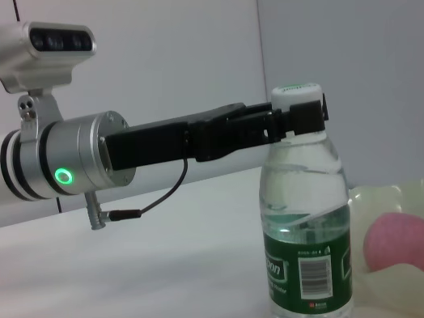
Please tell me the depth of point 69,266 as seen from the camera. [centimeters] 53.3 centimeters
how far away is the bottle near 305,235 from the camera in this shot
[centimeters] 32.8 centimeters
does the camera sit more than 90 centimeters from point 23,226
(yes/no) no
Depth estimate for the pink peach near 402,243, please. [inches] 16.3 inches
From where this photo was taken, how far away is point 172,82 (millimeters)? 798 millimeters
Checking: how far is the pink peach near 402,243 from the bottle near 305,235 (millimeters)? 130 millimeters
